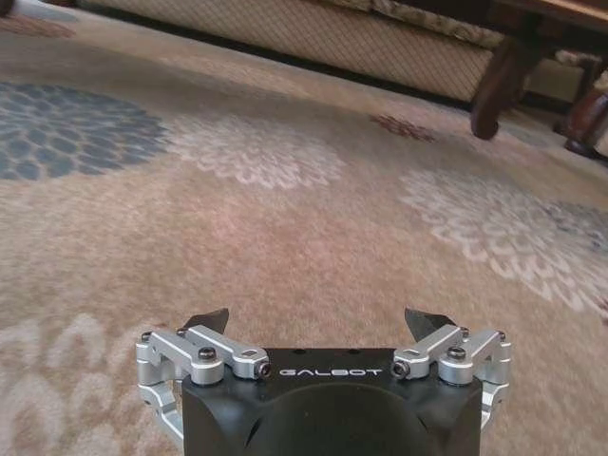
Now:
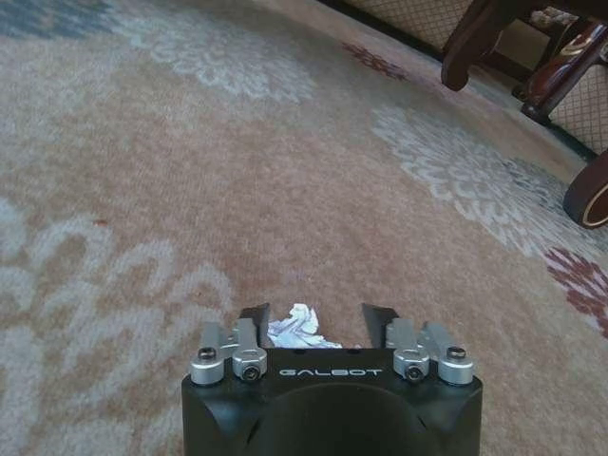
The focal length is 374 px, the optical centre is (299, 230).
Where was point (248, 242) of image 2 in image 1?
[285, 329]
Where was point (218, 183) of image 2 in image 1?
[257, 276]
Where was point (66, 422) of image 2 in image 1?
out of view
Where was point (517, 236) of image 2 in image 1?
[564, 289]
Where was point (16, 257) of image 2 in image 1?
[99, 364]
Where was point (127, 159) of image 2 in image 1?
[181, 265]
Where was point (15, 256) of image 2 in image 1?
[98, 363]
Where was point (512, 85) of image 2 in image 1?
[553, 120]
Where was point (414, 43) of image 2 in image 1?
[441, 99]
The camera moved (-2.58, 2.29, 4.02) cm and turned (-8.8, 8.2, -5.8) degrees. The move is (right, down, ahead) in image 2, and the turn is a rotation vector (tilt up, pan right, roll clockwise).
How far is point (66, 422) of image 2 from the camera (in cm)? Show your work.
Same point in image 1: out of view, so can't triangulate
Depth: about 15.9 cm
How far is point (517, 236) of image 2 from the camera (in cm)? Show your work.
Same point in image 1: (564, 289)
Lens distortion: small
With the camera's turn undone = (564, 289) rotated by (8.8, -8.2, 5.8) degrees = (484, 250)
Parallax in x = 484 - 517 = -33 px
Pixels from centre = 484 - 299 = 185 px
Depth = (focal length * move right - pixels from centre * move ahead) / parallax = (374 * (-2.58) - 185 * 4.02) / (-33) = (-964.92 - 743.7) / (-33) = -1708.62 / (-33) = 51.8 cm
